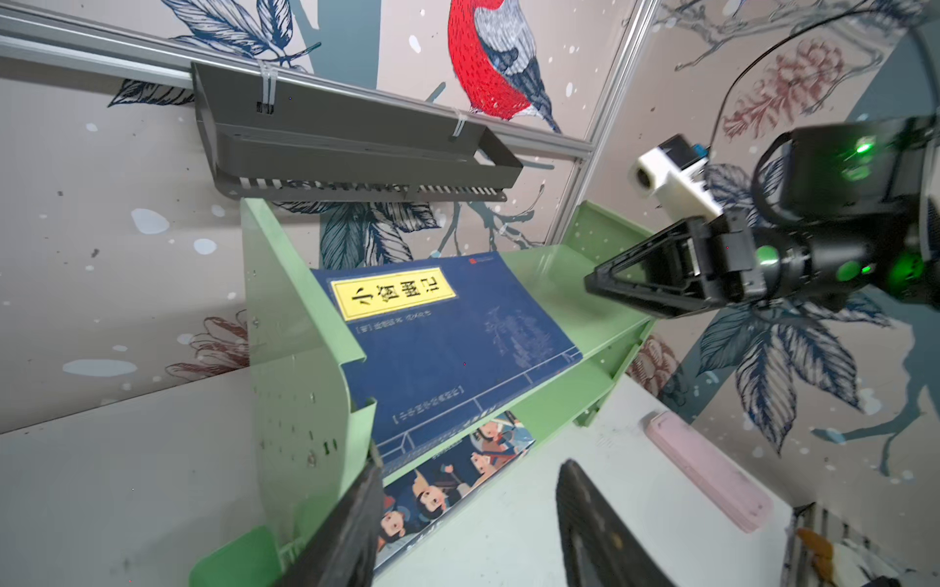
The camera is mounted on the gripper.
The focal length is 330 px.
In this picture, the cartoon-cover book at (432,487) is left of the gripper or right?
left

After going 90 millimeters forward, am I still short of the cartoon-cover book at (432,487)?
yes

